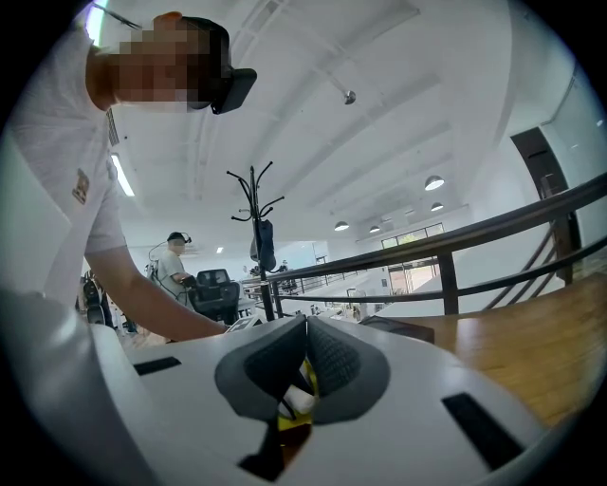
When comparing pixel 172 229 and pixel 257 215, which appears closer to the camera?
pixel 257 215

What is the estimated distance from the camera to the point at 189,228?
13.301ft

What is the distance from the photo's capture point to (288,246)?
21.582 feet

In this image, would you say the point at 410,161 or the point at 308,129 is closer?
the point at 308,129

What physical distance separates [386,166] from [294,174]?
10.620ft

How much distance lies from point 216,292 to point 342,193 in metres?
5.670

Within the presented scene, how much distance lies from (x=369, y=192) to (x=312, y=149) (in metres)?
3.496

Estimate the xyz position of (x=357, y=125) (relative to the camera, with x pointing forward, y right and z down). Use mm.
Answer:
(2936, 1354, -2997)

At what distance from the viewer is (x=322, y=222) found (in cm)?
684.6

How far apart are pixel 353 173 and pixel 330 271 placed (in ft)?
16.547

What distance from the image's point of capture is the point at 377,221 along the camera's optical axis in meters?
7.422

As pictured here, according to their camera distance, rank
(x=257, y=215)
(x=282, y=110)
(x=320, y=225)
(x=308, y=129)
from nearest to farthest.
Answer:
(x=257, y=215) < (x=282, y=110) < (x=308, y=129) < (x=320, y=225)

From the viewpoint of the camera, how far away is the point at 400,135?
3.064m

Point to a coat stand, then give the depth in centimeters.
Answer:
(258, 227), 91.8 centimeters

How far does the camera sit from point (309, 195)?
5734 mm

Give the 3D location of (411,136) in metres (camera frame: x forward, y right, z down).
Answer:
(3.014, 3.126, -3.118)

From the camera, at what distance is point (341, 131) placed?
3.087 m

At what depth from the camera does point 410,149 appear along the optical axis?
3.439 m

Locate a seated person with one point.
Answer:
(175, 262)
